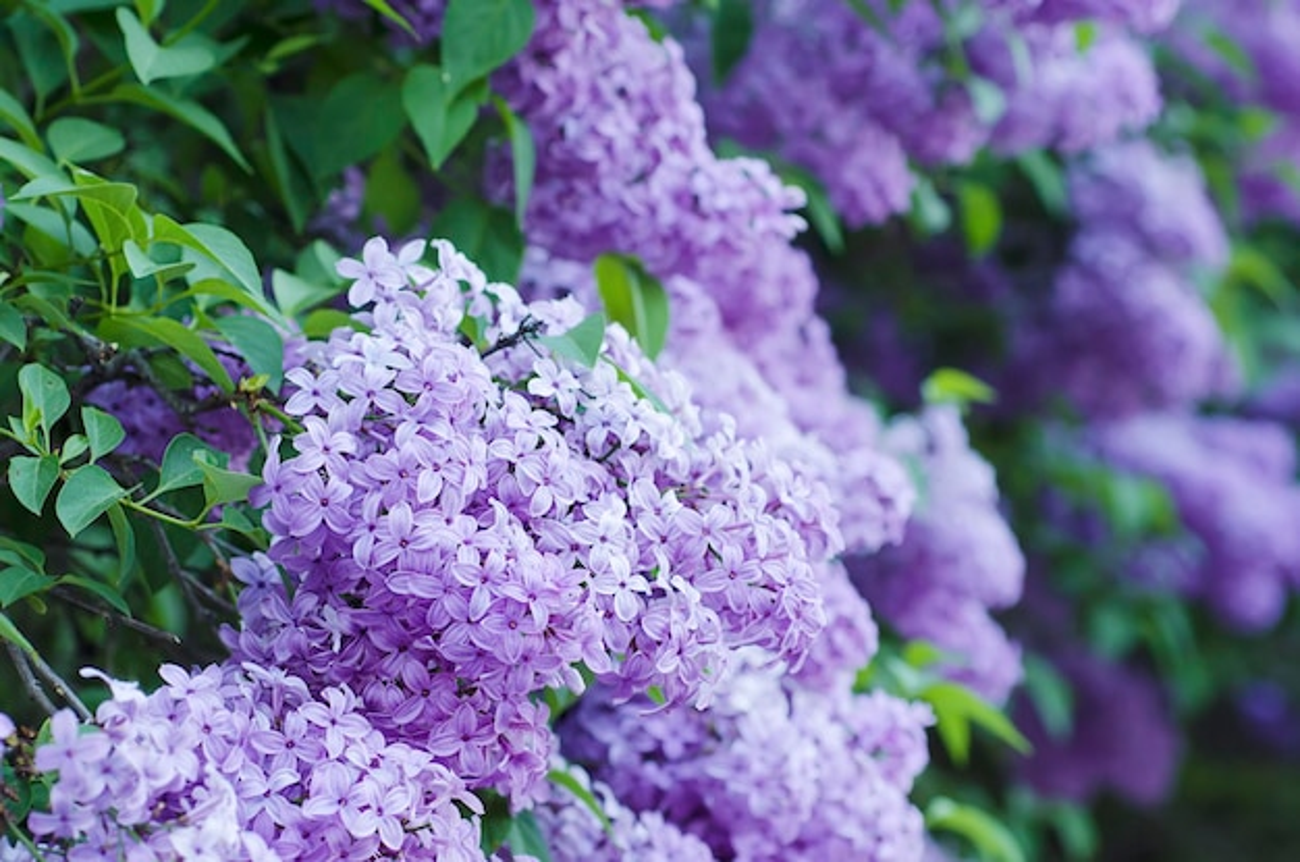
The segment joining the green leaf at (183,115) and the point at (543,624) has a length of 0.24 meters.
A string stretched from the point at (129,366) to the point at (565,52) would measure 0.18 meters.
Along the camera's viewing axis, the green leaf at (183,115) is 0.80 meters out.
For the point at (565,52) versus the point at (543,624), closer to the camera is the point at (543,624).
